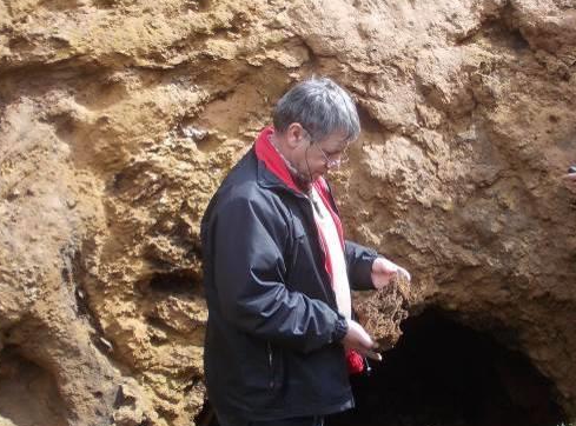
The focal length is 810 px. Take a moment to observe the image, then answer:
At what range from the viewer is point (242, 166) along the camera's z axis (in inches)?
99.3

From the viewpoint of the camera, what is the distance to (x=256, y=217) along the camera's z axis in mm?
2367

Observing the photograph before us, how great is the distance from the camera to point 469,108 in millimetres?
3555

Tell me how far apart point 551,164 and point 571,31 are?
0.63 meters

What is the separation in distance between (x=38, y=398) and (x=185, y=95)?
125cm

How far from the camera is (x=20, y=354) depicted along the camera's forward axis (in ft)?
9.79

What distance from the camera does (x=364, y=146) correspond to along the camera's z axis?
11.2 ft

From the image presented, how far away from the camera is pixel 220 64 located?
3249mm

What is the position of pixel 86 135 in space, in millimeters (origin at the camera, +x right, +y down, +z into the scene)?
(-750, -289, 3070)

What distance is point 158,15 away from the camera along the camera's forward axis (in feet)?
10.4

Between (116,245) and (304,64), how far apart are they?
42.0 inches

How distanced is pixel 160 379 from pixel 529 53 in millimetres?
2151

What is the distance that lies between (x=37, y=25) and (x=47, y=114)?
33cm

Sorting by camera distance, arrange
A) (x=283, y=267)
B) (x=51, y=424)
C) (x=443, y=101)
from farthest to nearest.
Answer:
(x=443, y=101) → (x=51, y=424) → (x=283, y=267)

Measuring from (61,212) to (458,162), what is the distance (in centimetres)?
167

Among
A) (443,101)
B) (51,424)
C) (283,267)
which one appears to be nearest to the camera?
(283,267)

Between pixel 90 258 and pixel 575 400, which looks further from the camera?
pixel 575 400

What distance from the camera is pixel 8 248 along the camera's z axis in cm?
285

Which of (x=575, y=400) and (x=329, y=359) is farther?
(x=575, y=400)

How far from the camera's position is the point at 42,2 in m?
3.04

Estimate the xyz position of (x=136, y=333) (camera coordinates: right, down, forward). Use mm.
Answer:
(-560, 447, 3053)

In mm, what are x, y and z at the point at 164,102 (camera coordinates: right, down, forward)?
(-476, -427, 3153)

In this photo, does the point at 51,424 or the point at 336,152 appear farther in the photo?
the point at 51,424
